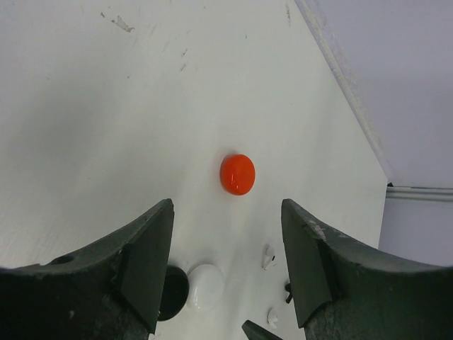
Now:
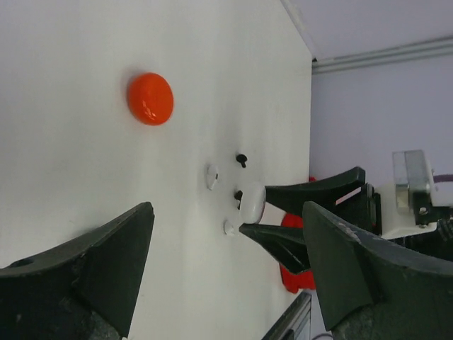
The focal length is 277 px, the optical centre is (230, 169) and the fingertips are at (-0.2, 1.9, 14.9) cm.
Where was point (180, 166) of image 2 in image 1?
[244, 236]
